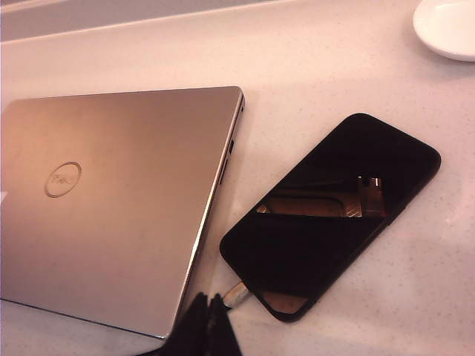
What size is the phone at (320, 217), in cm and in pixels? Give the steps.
True size ≈ 16.4 cm
Edges: (249, 289), (405, 133)
Apparent size = sqrt((405 - 249)^2 + (289 - 133)^2) = 221 px
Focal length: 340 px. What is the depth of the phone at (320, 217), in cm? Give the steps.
Depth = focal length * true size / apparent size = 340 * 16.4 / 221 = 25.2 cm
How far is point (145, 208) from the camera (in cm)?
28.1
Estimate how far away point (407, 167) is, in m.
0.243
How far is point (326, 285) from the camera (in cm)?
22.0
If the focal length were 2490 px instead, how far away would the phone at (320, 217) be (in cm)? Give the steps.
Depth = focal length * true size / apparent size = 2490 * 16.4 / 221 = 184.8 cm
